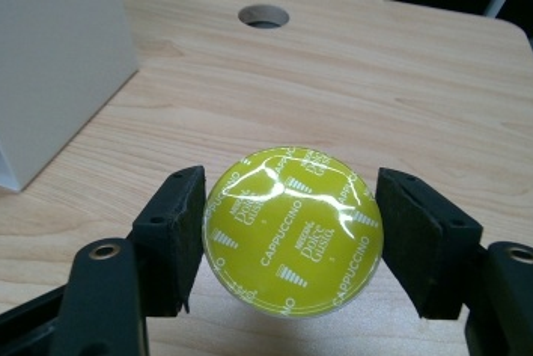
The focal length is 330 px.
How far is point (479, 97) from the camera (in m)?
0.256
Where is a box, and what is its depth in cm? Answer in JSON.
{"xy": [44, 52], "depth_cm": 17.0}
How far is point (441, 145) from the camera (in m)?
0.220
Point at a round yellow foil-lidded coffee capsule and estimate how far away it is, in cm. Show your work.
Position in the image: (292, 230)
Endpoints: (204, 233), (381, 233)
Apparent size = 381 - 204 = 177 px
Physical size ~ 5.1 cm
Depth = focal length * physical size / apparent size = 330 * 5.1 / 177 = 9.5 cm
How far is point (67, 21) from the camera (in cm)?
17.9
